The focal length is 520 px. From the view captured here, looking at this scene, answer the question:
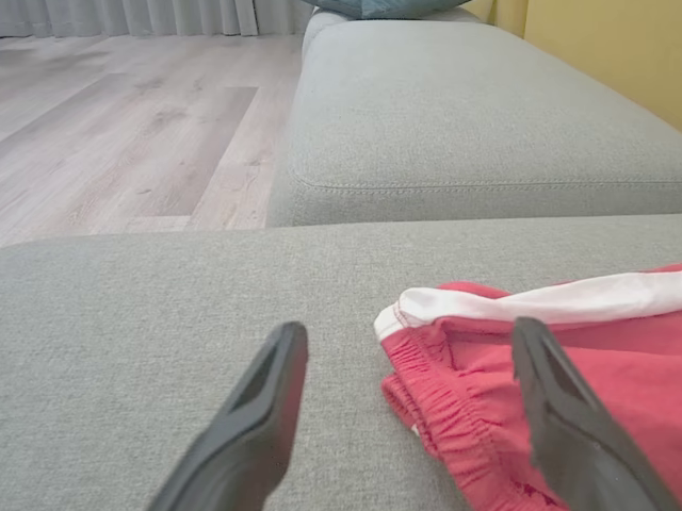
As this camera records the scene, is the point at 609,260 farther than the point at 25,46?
No

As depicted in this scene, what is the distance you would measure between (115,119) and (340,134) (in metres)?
1.548

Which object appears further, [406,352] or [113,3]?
[113,3]

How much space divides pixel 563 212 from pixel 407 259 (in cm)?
29.2

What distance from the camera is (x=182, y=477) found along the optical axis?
69 mm

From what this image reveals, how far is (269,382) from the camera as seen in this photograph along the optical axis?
3.37 inches

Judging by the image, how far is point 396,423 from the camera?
218 mm

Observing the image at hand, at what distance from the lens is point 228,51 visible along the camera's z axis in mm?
3019

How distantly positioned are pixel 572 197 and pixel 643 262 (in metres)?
0.249

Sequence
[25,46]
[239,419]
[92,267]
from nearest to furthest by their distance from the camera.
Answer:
[239,419] → [92,267] → [25,46]

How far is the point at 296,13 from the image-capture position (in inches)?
135.75

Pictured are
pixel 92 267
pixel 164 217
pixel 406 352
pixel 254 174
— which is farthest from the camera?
pixel 254 174

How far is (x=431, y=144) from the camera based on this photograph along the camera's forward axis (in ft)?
1.962

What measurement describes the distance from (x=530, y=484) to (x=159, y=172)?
148.8cm

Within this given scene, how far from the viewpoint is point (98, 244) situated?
1.334 feet

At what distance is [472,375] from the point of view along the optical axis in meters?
0.185

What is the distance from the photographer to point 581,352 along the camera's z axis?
0.205m

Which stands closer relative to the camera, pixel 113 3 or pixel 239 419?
pixel 239 419

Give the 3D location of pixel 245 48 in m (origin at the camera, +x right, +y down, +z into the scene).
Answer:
(-0.523, -1.159, 3.075)

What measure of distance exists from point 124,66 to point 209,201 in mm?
1765

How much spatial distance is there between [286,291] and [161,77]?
247.7cm

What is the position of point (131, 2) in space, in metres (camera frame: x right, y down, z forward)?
(-1.275, -1.555, 3.448)

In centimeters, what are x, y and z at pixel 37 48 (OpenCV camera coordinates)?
(-171.0, -117.4, 321.4)
